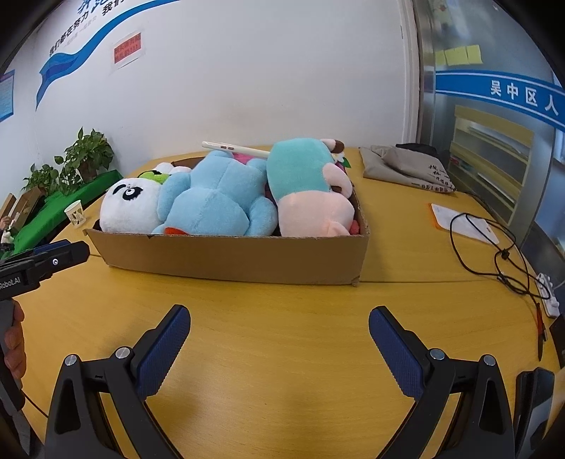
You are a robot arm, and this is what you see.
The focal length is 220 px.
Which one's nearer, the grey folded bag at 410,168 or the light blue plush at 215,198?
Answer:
Should be the light blue plush.
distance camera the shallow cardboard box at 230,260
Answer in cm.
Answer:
I'd estimate 23.7 centimeters.
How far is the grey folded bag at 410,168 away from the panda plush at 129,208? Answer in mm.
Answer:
My estimate is 677 millimeters.
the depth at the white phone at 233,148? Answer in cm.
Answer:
33.9 centimeters from the camera.
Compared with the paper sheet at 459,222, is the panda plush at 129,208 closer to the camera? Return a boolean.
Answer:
true
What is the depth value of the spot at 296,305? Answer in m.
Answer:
It's 0.244 meters away.
